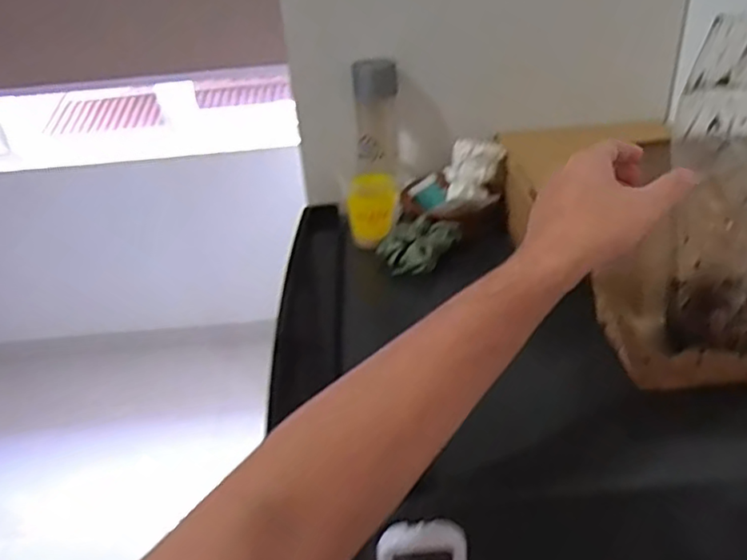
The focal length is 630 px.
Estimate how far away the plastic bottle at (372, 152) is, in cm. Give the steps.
Endpoints: (378, 57), (370, 248)
True size ≈ 25.2 cm
Apparent size = √((378 - 370)² + (248 - 57)²) = 191 px
Depth = focal length × true size / apparent size = 630 × 25.2 / 191 = 83.1 cm
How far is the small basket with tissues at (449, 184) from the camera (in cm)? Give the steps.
Endpoints: (403, 192), (501, 192)
True size ≈ 13.1 cm
Apparent size = 501 - 403 = 98 px
Depth = focal length × true size / apparent size = 630 × 13.1 / 98 = 84.2 cm
